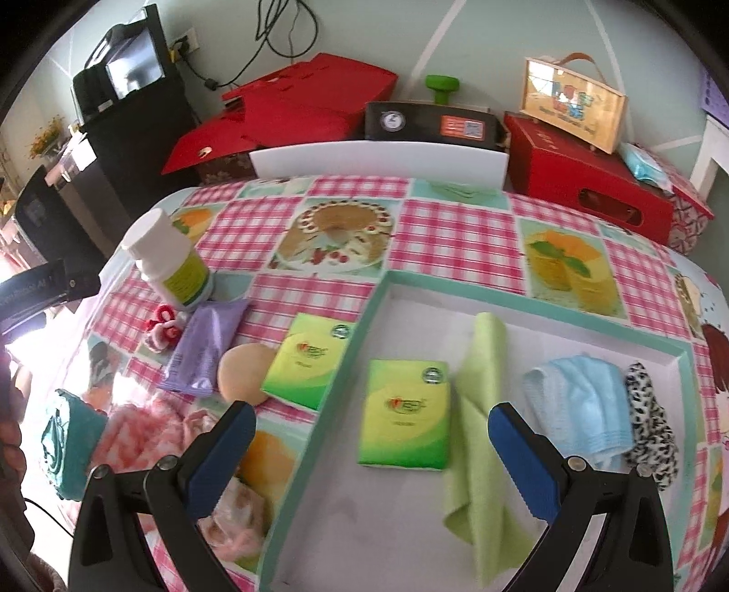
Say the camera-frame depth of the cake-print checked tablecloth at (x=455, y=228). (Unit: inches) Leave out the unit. 10.0
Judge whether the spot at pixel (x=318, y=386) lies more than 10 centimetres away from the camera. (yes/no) yes
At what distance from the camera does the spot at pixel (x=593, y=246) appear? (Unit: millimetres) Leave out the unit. 227
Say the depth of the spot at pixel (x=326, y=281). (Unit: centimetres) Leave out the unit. 23.4
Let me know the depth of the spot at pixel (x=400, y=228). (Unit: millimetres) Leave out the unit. 261
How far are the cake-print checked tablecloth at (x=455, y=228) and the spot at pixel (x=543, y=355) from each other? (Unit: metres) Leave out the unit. 0.147
